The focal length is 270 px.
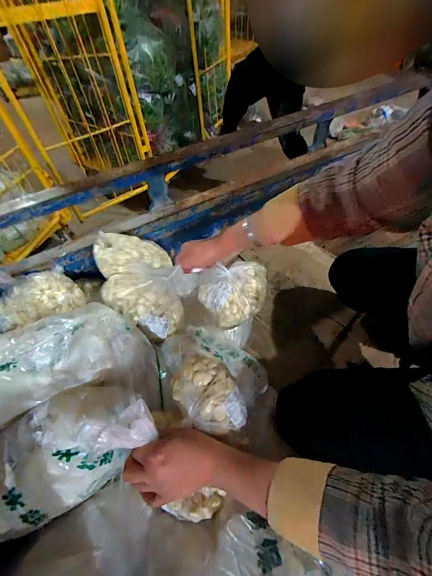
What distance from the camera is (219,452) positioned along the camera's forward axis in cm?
35.1

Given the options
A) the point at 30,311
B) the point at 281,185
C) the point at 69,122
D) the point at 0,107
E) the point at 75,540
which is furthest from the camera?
the point at 69,122

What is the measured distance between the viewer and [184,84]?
5.166 ft

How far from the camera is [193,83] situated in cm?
163.1

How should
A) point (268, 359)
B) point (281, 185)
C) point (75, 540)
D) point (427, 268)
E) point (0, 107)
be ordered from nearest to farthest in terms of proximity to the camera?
point (427, 268) → point (75, 540) → point (268, 359) → point (281, 185) → point (0, 107)

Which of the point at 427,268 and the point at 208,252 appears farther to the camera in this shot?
the point at 208,252

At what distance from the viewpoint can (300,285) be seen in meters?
0.852

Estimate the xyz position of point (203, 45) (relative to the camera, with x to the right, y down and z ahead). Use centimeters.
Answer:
(-6.3, -140.6, 158.2)

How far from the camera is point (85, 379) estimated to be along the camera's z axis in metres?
0.420

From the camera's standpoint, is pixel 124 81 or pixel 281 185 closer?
pixel 281 185

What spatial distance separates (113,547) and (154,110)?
1758mm

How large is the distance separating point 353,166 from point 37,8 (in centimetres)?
132.6

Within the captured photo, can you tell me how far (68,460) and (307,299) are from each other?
2.184 feet

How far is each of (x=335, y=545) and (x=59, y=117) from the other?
7.175 feet

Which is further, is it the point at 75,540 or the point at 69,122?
the point at 69,122

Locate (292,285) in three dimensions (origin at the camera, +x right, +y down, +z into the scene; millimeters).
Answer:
(251, -6, 855)

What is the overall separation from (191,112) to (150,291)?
161.4 centimetres

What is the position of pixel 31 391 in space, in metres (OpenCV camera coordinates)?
(-0.267, 0.152, 0.404)

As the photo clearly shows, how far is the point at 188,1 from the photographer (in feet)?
4.887

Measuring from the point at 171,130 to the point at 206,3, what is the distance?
2.041 ft

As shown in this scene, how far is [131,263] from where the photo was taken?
58.7 cm

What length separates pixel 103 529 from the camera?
1.268 feet

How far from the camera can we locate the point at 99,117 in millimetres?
1583
